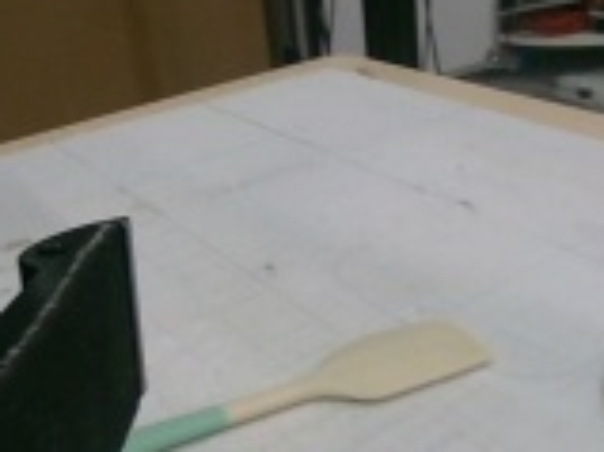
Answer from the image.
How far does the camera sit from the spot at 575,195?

About 445 mm.

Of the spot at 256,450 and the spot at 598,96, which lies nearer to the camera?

The spot at 256,450 is the nearer one.

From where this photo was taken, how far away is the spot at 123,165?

Approximately 583 mm.

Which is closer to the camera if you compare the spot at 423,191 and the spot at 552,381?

That would be the spot at 552,381.

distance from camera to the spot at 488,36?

That's 2699 mm.

